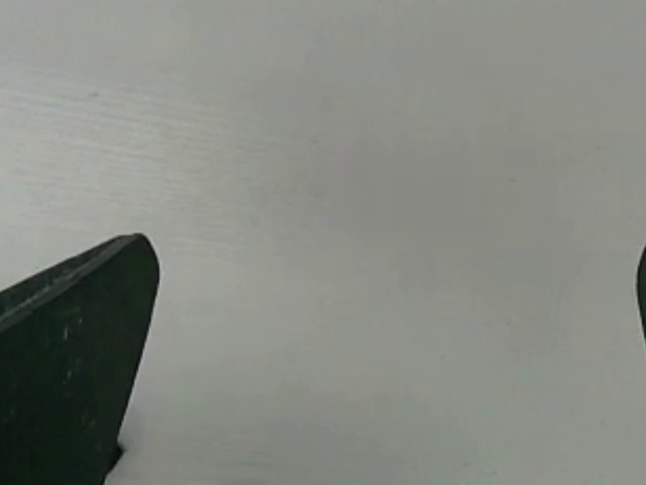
the spot at (x=393, y=402) observed depth: 40.8 centimeters
estimated depth of the spot at (x=118, y=38): 38.5 centimeters
the spot at (x=139, y=389) camera distance: 38.0 centimeters
